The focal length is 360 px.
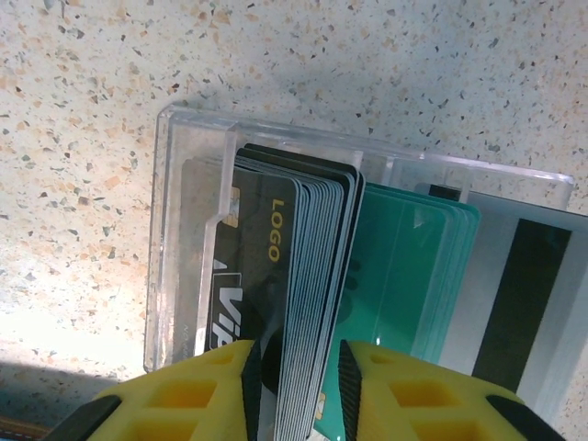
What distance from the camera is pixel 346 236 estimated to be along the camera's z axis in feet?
0.290

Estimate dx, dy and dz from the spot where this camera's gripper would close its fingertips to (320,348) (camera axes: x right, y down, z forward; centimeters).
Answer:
(0.5, -0.1, 0.4)

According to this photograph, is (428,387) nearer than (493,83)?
Yes

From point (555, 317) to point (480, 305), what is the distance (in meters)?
0.018

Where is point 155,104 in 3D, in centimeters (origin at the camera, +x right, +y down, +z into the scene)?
(-4.8, -4.1, 12.2)

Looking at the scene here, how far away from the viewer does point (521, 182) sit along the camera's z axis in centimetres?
18.5

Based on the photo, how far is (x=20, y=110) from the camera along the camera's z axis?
0.110m

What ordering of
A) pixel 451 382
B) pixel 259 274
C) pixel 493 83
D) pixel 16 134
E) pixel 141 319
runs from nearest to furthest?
pixel 451 382 < pixel 259 274 < pixel 16 134 < pixel 141 319 < pixel 493 83

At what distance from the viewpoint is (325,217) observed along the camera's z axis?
0.083 meters

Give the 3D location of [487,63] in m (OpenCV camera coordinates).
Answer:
(0.086, -0.072, 0.159)

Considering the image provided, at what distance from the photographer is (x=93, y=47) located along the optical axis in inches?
4.40

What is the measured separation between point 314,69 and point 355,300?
88mm

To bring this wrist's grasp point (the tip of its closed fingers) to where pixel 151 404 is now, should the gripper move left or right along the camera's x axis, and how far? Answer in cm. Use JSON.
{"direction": "left", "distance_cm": 2.6}

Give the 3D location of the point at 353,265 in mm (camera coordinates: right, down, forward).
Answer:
(16, 11, 101)

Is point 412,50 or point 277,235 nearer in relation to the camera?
point 277,235

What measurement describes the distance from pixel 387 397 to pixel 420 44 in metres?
0.138

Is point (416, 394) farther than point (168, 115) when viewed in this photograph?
No

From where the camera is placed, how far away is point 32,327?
129 millimetres

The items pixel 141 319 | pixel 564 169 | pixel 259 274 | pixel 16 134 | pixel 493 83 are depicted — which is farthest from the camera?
pixel 564 169

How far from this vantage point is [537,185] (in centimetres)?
18.9

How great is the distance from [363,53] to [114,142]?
9.8cm

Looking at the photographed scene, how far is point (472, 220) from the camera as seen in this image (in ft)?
0.301

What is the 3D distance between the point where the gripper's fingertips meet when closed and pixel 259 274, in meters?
0.025

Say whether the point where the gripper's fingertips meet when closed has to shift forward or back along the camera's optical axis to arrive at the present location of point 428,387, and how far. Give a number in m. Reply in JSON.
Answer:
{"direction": "back", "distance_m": 0.024}

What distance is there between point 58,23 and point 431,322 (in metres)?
0.138

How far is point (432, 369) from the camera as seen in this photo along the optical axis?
72mm
